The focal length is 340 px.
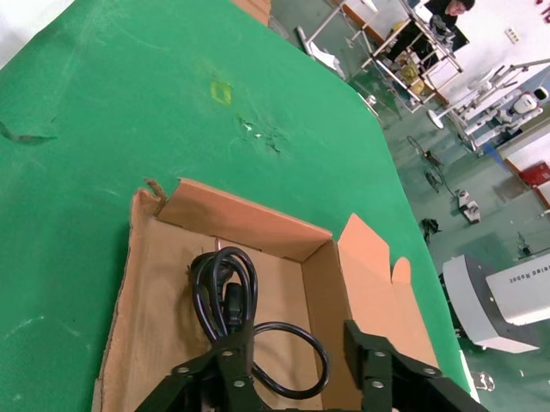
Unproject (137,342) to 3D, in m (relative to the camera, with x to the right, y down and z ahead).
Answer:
(-0.098, 0.095, 0.235)

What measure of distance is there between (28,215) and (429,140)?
4.450 metres

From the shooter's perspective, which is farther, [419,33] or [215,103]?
[419,33]

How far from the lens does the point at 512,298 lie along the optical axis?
6.415 ft

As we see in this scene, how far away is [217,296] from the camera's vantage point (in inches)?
9.67

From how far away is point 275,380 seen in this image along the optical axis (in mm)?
289

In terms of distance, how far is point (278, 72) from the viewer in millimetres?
609

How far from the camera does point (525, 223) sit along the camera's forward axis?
4.916 meters

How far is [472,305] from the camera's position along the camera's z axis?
1889 mm

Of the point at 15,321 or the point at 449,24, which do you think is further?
the point at 449,24

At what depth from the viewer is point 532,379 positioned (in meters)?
2.461

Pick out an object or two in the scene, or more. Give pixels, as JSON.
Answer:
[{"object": "coiled cord", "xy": [225, 300]}]

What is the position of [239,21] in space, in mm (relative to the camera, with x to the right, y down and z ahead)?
(-69, -346, 618)

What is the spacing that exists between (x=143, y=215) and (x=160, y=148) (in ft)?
0.323

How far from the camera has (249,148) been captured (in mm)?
438

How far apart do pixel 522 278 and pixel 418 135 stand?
2.374 m

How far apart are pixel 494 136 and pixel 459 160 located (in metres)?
1.430

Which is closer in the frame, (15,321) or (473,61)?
(15,321)
